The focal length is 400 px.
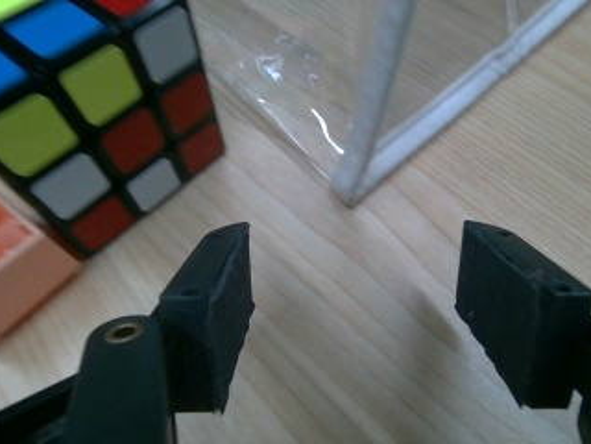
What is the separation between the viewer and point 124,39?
0.09m

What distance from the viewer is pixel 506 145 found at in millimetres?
141

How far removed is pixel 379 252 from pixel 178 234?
6.3cm

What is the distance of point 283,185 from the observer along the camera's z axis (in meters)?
0.14

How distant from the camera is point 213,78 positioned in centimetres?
16.1

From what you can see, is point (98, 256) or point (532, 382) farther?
point (98, 256)

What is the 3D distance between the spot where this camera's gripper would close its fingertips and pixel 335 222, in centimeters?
1.7

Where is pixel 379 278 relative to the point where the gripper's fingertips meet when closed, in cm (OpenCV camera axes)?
(0.9, 1.0, 0.6)

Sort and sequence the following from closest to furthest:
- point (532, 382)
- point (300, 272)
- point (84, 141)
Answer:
point (532, 382) < point (84, 141) < point (300, 272)

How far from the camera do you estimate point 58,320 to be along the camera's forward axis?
4.55 inches

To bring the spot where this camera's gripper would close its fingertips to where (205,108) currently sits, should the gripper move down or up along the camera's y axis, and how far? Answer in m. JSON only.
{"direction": "up", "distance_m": 0.040}

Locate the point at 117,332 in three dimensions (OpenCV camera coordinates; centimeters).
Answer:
(-2.8, 1.7, 6.5)

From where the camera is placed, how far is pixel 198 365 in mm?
67

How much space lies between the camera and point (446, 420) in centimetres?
9.9

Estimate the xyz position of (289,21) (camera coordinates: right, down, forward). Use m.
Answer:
(-0.003, -0.089, 0.178)

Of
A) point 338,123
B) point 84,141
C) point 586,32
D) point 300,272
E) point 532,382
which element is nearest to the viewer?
point 532,382

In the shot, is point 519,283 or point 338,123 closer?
point 519,283

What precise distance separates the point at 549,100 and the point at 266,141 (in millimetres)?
111

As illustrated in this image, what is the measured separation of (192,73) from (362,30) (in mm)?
97

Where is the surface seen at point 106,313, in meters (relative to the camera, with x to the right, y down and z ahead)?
(-0.053, 0.026, 0.116)

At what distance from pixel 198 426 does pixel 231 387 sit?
0.01 metres

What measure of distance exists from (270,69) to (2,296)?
0.385ft

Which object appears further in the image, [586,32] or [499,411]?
[586,32]

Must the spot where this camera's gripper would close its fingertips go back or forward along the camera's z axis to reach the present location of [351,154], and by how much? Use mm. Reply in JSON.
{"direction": "forward", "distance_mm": 26}

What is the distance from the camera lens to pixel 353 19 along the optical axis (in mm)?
178

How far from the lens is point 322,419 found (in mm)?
100
